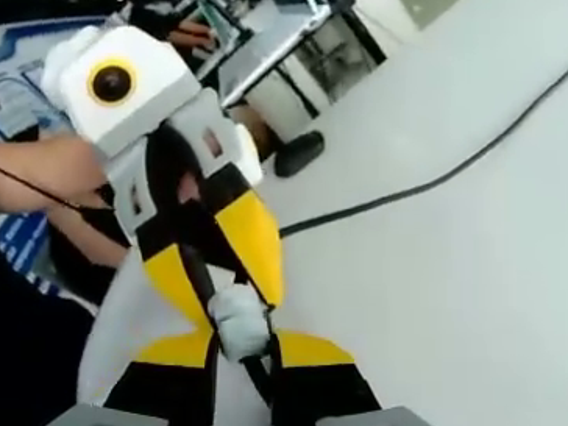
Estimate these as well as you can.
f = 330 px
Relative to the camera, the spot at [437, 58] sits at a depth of 0.46 m.
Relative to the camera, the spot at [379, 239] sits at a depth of 0.34 m.
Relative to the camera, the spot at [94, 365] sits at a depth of 0.25 m.
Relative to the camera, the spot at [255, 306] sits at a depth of 0.12 m.
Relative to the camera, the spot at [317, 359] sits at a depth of 0.09 m.
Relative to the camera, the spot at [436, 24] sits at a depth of 0.53 m.
